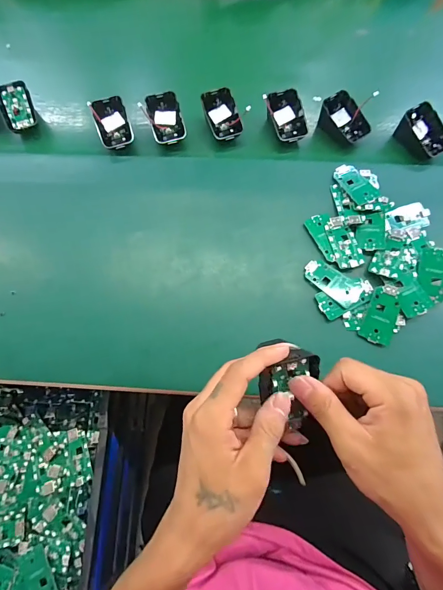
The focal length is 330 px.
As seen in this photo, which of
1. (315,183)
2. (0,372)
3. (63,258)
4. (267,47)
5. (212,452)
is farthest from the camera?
(267,47)

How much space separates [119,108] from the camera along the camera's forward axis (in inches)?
17.02

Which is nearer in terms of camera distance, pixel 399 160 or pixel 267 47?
pixel 399 160

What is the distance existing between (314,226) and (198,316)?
17.7 centimetres

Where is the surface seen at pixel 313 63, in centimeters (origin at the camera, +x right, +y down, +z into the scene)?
(19.5, -49.2, 68.8)

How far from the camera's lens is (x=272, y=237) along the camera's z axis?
405 millimetres

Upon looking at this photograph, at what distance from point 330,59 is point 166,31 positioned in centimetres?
34.7

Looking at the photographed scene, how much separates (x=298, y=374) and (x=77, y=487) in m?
0.32

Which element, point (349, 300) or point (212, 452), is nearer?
point (212, 452)

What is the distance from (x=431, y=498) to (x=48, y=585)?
1.362ft

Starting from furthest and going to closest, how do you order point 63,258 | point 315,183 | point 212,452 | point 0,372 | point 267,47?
point 267,47, point 315,183, point 63,258, point 0,372, point 212,452

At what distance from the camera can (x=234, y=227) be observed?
40.7cm

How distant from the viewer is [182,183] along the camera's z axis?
17.07 inches

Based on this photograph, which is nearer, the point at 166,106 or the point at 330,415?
the point at 330,415

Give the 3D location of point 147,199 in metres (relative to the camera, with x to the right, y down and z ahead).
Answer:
(-0.097, -0.125, 0.424)

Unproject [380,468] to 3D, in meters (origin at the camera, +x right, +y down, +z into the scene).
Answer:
(0.103, 0.112, 0.232)

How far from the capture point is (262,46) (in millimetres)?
615

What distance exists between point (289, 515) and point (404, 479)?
368 mm

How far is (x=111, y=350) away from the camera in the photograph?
14.30 inches

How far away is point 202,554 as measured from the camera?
23.0 cm

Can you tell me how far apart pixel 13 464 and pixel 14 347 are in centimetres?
17.0

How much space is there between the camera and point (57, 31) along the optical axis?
571mm

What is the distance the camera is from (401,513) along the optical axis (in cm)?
23.3
